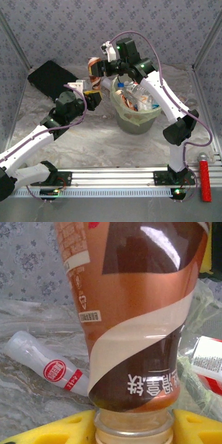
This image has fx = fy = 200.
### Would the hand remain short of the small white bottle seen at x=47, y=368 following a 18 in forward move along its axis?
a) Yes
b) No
b

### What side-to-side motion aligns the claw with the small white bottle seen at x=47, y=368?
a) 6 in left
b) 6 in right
a

